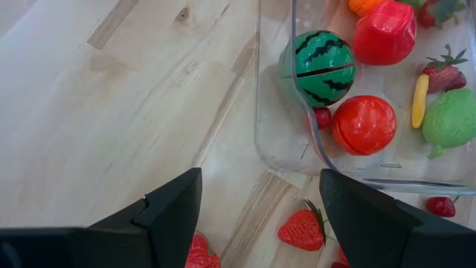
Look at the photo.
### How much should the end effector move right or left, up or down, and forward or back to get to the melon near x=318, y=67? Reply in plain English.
49 millimetres to the right, 42 millimetres up and 93 millimetres forward in the hand's frame.

